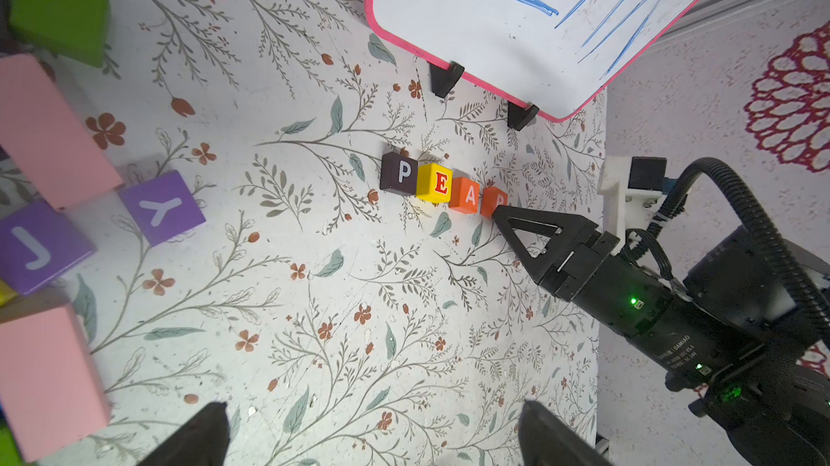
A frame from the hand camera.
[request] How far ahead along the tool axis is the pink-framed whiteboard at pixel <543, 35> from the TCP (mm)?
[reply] 279 millimetres
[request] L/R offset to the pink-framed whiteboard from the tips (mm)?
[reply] 154 millimetres to the right
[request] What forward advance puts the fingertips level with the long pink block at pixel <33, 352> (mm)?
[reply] 40 millimetres
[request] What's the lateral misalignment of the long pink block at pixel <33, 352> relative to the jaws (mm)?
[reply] 156 millimetres to the left
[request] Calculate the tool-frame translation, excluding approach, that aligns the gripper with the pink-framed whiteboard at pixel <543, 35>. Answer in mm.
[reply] 154 millimetres to the right / 123 millimetres up
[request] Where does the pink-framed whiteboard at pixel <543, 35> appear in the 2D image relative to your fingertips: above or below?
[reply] above
